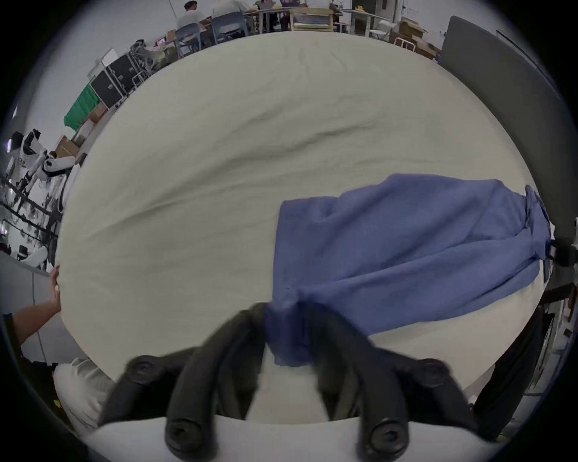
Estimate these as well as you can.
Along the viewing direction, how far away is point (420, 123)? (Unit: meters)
0.192 m.
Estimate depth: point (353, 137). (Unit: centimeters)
18.3 cm.
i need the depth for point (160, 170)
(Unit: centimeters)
19.5 cm.
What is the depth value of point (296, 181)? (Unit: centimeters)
16.8 cm.
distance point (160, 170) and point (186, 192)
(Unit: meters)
0.080 m.
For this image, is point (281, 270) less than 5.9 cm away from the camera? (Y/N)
N.
